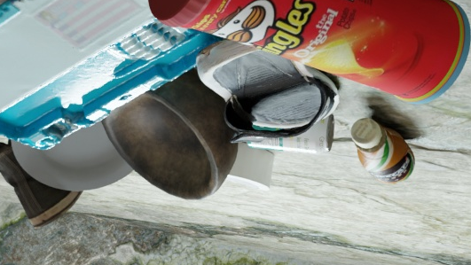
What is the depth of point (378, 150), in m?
0.951
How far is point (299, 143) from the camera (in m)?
0.941
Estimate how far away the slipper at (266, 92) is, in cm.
79.0
